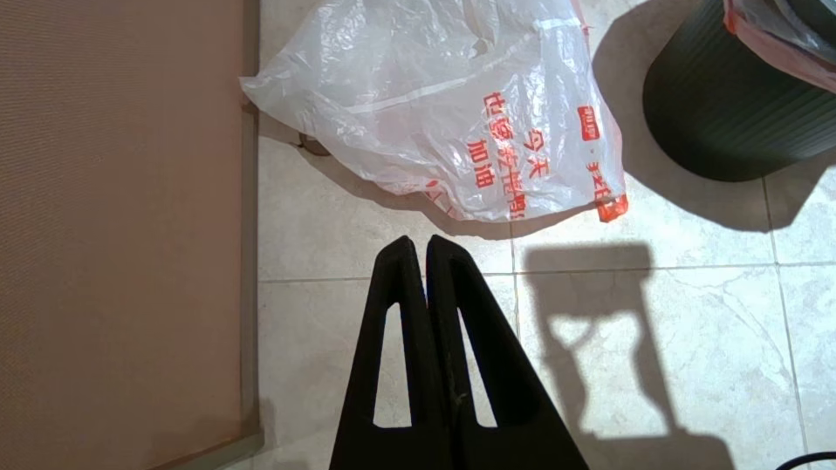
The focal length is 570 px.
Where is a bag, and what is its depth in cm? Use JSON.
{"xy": [429, 76], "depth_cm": 64.9}
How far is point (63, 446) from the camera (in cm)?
32.6
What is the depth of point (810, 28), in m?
0.421
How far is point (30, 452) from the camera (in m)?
0.301
